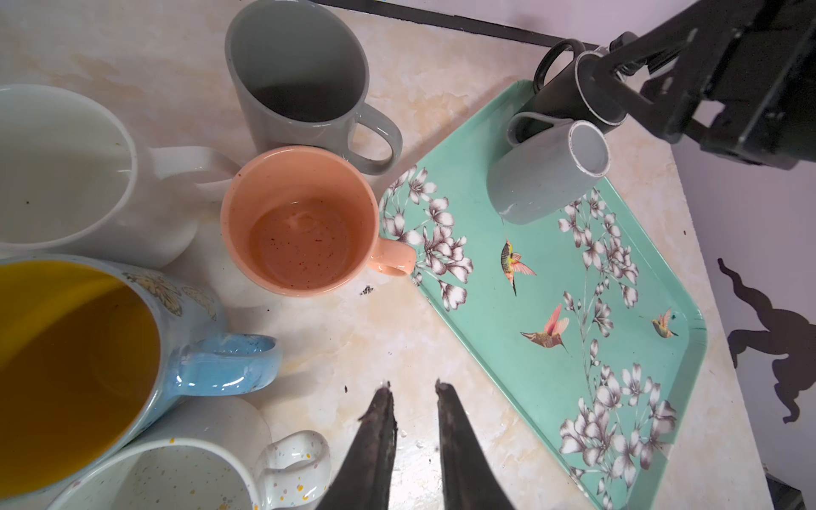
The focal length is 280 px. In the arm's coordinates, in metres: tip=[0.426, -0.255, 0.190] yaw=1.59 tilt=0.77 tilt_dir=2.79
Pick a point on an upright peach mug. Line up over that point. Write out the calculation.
Upright peach mug: pixel (300, 221)
Spot straight below the gripper: (344, 352)
Offset right in the picture ≈ -0.045 m
Offset up in the picture ≈ 0.106 m
Picture right, in the arm's axes = (cos(yaw), sin(yaw)) = (cos(1.59), sin(1.59)) = (-0.019, 1.000)
Picture up, in the arm's axes = (-sin(yaw), cos(yaw)) = (-1.000, -0.019)
Move = offset right * picture right + offset up * picture up = -0.045 * (-0.019, 1.000) + 0.106 * (-1.000, -0.019) = (-0.105, -0.047) m
Goal = tip + move = (0.426, -0.255) + (-0.105, -0.047) = (0.321, -0.302) m
Length of the move = sqrt((-0.105)^2 + (-0.047)^2) = 0.115 m
Already lined up (within 0.02 m)? 0.115 >= 0.02, so no
